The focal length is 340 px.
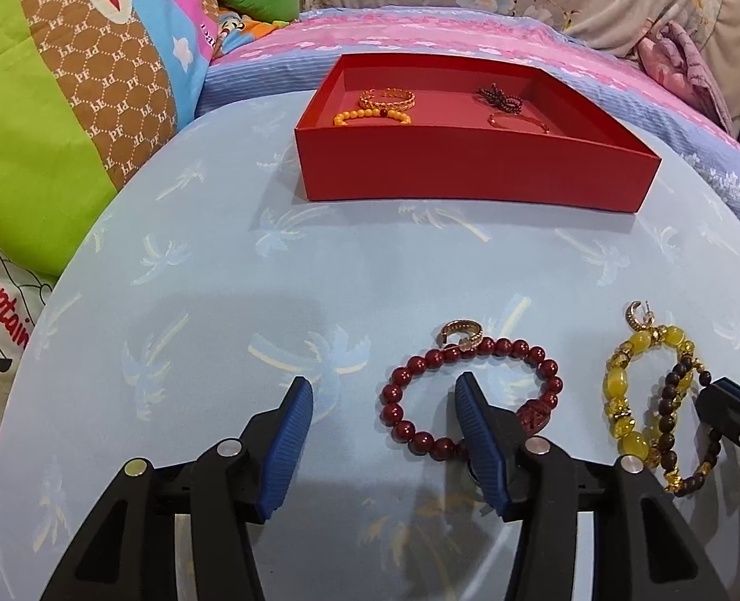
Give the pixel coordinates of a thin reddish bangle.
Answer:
(518,120)

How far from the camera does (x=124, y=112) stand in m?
0.231

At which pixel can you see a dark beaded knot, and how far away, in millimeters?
(499, 98), 304 millimeters

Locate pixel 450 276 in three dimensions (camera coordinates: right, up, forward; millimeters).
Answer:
(39, 11, 159)

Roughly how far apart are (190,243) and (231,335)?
0.080 m

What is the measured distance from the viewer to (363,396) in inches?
4.92

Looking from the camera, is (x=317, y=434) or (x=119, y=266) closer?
(x=317, y=434)

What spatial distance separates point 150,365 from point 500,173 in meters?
0.213

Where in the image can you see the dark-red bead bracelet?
[513,348]

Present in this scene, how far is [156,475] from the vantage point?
6.5 centimetres

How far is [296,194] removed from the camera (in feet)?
0.678

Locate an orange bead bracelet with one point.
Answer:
[373, 112]

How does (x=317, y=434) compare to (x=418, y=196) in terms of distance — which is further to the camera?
(x=418, y=196)

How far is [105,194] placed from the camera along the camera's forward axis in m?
0.231

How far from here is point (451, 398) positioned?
0.122 meters

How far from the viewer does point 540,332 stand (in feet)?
0.452

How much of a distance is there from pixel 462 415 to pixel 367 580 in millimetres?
67

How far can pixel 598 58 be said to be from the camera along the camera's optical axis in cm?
66.0

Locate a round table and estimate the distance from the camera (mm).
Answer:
[173, 278], 166 mm

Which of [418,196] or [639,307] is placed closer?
[639,307]

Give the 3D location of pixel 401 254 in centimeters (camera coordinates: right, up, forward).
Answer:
(1.6, 2.3, 16.9)

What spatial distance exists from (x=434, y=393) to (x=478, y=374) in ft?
0.066
